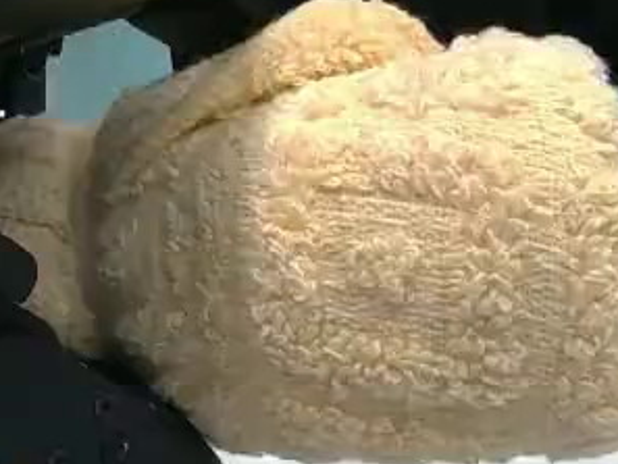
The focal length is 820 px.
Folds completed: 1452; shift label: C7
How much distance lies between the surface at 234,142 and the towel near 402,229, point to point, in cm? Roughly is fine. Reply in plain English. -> Best guess: 2 centimeters.
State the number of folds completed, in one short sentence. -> The number of folds completed is 1452.
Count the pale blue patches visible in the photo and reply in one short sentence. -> There is one pale blue patch.
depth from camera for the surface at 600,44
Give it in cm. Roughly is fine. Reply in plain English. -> About 66 centimeters from the camera.
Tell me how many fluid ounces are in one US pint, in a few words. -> 16 US fluid ounces
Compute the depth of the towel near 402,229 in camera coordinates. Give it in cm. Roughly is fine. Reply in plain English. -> The camera is 10 centimeters from the towel near 402,229.
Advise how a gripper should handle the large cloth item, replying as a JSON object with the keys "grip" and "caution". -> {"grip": "close gently around the whole bundle", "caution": "avoid snagging the cloth or letting it come undone"}
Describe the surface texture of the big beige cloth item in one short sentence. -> It has a fluffy, looped texture with ribbed lines running between the raised tufts.
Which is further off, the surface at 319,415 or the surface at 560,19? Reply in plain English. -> The surface at 560,19 is the farther one.
